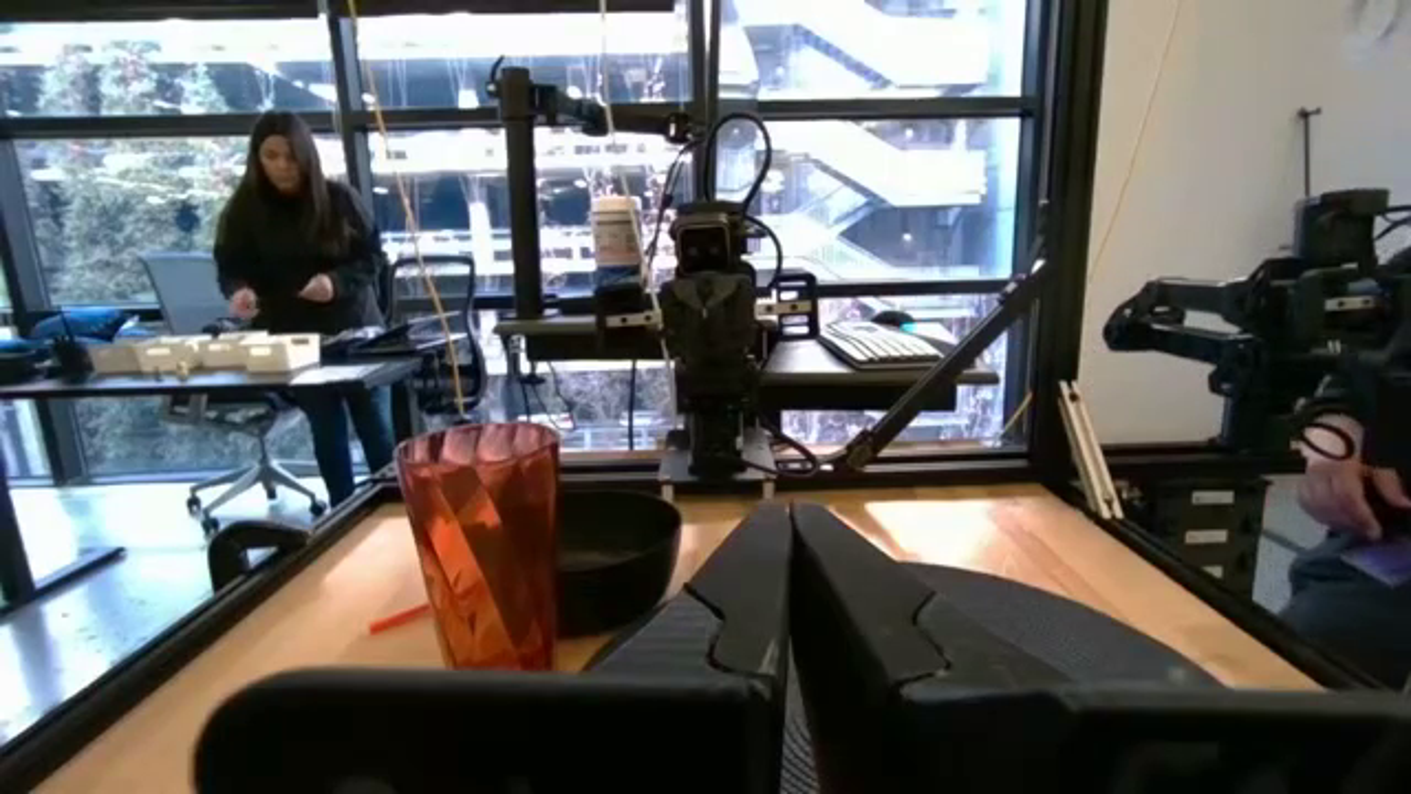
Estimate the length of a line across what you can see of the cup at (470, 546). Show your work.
True size ≈ 7.5 cm
Endpoints: (417, 546), (554, 546)
Size in the image = 554 - 417 = 137 px
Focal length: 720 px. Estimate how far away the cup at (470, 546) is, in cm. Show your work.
Depth = focal length · true size / size in the image = 720 · 7.5 / 137 = 39.4 cm
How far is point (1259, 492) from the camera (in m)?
0.806
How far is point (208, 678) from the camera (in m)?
0.463
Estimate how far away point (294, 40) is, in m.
3.187
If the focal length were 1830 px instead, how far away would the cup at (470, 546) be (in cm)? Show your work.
Depth = focal length · true size / size in the image = 1830 · 7.5 / 137 = 100.2 cm
